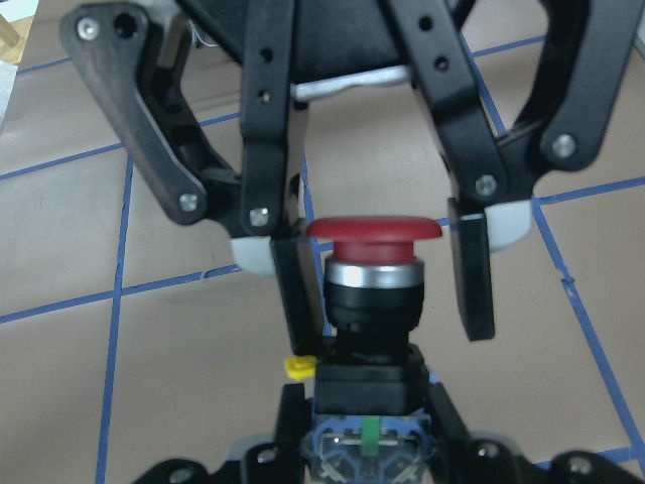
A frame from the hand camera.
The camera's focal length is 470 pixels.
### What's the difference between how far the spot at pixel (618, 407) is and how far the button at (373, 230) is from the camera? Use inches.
10.7 in

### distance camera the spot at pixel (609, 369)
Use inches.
16.0 in

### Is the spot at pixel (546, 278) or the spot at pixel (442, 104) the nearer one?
The spot at pixel (442, 104)

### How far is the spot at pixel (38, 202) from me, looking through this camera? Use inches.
25.4 in

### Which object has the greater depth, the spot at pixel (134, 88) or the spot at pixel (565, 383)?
The spot at pixel (565, 383)

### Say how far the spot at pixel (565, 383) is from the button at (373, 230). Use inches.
14.6 in

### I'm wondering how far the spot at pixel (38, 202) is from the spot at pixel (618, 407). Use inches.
28.3 in

